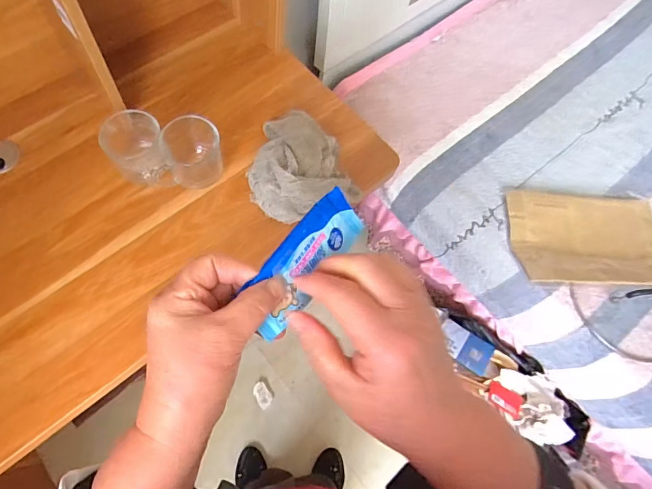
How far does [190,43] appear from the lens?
2.413 feet

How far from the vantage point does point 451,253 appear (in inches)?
43.28

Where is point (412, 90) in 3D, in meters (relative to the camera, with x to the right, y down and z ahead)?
(0.227, -0.411, 1.142)

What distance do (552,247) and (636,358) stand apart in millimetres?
280

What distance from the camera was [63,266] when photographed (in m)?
0.545

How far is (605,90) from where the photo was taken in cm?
127.9

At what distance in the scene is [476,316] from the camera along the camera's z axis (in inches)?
46.12

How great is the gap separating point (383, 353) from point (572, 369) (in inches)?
39.28

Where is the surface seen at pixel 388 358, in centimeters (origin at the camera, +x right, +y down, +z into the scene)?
(3.0, 5.7, 21.2)

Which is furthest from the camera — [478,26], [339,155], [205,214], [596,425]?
[478,26]

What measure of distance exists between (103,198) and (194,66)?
0.294 meters

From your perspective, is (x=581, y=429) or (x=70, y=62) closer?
(x=70, y=62)

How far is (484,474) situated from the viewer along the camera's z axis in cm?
23.0

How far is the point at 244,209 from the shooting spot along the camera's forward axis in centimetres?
61.7

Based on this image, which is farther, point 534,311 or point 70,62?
point 534,311

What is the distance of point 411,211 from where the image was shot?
109.7cm

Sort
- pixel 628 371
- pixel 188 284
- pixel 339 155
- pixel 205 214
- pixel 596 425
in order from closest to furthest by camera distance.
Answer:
pixel 188 284
pixel 205 214
pixel 339 155
pixel 628 371
pixel 596 425

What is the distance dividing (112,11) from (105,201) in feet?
1.039

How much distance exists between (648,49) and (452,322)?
1.038 metres

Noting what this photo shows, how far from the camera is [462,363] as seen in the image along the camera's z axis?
111.2cm

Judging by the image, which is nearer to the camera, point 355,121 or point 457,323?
point 355,121

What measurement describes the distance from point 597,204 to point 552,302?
26.4 centimetres

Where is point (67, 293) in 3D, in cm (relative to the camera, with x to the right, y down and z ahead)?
(-34.8, 6.7, 53.0)
